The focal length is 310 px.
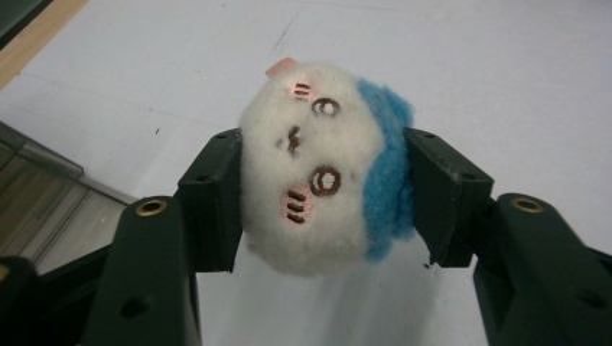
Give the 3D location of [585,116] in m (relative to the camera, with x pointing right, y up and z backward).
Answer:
(0.136, 0.028, -0.151)

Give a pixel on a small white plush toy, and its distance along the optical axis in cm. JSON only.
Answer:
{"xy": [318, 169], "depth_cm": 7.9}

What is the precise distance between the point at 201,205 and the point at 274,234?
0.066 ft

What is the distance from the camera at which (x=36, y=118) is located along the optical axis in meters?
0.233

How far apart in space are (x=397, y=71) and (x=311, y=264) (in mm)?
143

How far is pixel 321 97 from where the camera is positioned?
0.284 ft

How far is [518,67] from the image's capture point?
17.1cm

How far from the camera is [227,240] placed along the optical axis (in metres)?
0.078

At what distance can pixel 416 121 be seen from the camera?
168 millimetres

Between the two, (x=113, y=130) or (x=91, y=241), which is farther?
(x=113, y=130)

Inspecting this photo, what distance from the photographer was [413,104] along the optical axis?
173mm

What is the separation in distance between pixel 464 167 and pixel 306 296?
92 millimetres

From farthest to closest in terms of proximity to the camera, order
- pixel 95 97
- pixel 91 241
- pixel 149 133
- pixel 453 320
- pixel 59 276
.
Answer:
pixel 95 97, pixel 149 133, pixel 91 241, pixel 453 320, pixel 59 276

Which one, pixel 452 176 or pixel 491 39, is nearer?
pixel 452 176

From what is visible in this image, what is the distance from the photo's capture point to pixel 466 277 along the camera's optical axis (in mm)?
130

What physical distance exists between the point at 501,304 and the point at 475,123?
11.7 cm

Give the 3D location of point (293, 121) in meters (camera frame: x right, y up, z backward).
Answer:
(-0.003, 0.014, -0.083)

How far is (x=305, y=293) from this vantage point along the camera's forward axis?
140 millimetres
